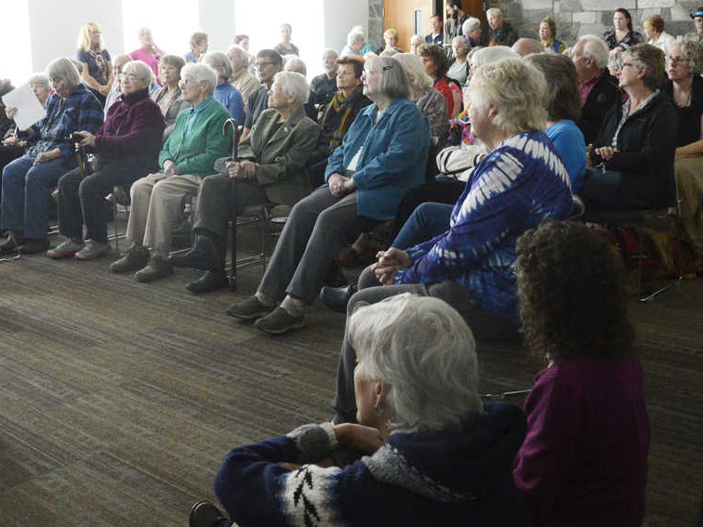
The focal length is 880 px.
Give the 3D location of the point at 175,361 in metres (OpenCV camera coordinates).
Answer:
(-0.74, 0.41, 3.67)

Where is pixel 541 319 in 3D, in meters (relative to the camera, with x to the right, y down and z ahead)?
(0.40, 0.12, 1.84)

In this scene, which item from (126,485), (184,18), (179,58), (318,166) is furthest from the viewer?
(184,18)

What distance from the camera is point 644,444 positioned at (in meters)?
1.76

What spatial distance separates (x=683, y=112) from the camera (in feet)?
16.7

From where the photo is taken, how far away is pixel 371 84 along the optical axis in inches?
162

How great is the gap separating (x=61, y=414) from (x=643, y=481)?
6.90 feet

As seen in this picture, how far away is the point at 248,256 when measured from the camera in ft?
18.1

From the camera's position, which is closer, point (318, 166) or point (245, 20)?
point (318, 166)

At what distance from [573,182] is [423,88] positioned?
4.52 ft

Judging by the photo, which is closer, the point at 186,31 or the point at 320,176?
the point at 320,176

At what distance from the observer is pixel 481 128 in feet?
9.55

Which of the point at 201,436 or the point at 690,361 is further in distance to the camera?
the point at 690,361

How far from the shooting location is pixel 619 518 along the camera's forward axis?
5.75 ft

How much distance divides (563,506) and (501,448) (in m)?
0.45

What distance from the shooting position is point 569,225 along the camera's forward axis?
1956 millimetres

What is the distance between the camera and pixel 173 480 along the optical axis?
258cm

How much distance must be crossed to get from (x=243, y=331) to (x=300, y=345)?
37 centimetres

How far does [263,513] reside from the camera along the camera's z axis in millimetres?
1443

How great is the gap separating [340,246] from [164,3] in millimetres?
8441

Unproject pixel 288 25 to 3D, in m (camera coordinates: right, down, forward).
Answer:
(-0.85, -3.21, 11.83)

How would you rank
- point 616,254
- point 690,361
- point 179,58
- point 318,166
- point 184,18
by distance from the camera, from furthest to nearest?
point 184,18 > point 179,58 > point 318,166 > point 690,361 > point 616,254

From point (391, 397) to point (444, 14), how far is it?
38.0 ft
